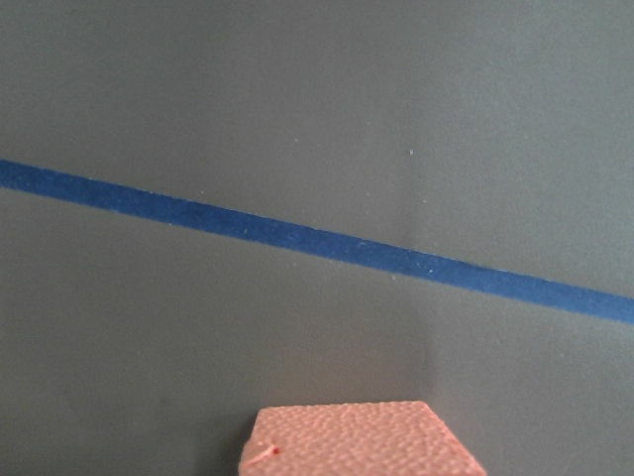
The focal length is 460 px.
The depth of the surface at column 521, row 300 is 172 mm.
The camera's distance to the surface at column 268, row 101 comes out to 172 mm.
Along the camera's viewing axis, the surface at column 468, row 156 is 174 mm out.
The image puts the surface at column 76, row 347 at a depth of 163 mm.
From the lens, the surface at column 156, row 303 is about 166 mm away.
